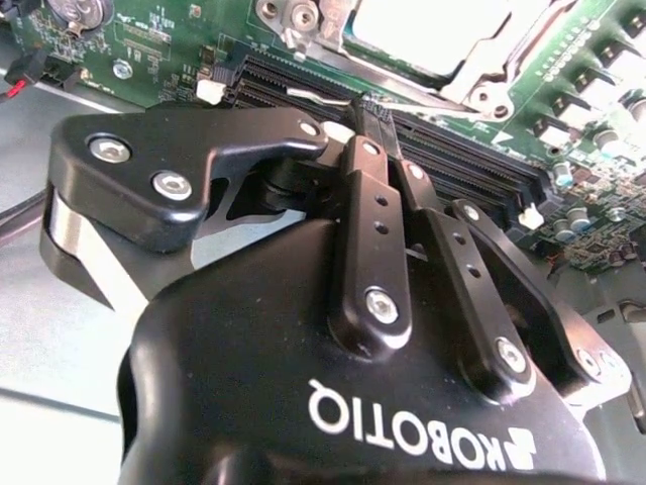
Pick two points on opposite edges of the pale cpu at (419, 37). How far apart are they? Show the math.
Physical size ≈ 4.2 cm
Endpoints: (355, 37), (485, 37)
Size in the image = 485 − 355 = 130 px
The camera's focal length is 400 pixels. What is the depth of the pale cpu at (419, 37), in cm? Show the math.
Depth = focal length × physical size / size in the image = 400 × 4.2 / 130 = 12.9 cm
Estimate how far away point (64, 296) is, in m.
0.126
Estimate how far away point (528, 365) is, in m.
0.068
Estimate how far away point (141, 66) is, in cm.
16.2
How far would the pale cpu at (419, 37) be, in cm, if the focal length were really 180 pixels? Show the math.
Depth = focal length × physical size / size in the image = 180 × 4.2 / 130 = 5.8 cm
